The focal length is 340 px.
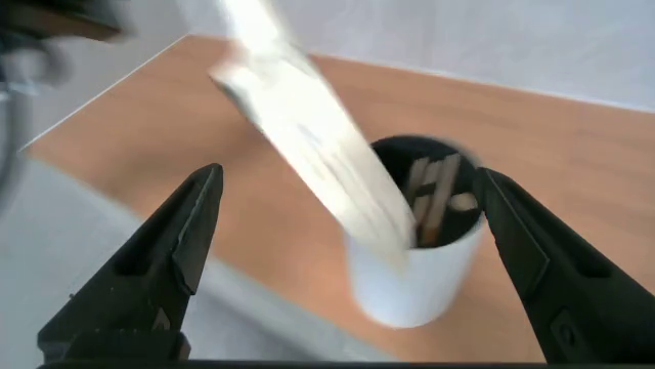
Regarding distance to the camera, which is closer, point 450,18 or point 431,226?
point 431,226

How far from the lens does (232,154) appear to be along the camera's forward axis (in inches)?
29.32

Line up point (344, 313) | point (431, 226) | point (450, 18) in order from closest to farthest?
1. point (431, 226)
2. point (344, 313)
3. point (450, 18)

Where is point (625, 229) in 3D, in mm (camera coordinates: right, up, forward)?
(450, -65, 495)

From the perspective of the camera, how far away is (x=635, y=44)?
540 millimetres

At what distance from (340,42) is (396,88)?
7.69 inches

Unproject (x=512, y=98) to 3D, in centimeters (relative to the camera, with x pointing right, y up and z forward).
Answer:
(38.9, 17.9, 68.8)

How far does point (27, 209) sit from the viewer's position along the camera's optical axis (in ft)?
2.838

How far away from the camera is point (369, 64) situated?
0.841 metres

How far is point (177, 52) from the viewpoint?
3.342 ft

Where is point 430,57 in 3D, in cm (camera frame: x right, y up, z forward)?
(23.6, 28.4, 74.3)

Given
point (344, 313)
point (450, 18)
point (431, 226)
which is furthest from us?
point (450, 18)

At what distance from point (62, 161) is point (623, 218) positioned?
3.786 ft

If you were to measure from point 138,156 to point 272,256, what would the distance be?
468 millimetres

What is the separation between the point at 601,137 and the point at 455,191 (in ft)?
1.559

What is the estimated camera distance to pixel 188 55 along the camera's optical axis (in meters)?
0.995

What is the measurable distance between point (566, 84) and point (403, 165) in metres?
0.505

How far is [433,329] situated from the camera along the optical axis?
439 mm

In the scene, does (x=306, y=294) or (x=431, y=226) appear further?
(x=306, y=294)

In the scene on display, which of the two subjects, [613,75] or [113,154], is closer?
[613,75]

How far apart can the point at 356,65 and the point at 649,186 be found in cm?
62.4

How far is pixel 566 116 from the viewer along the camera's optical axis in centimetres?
63.8

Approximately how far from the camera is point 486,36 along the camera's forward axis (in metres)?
0.649
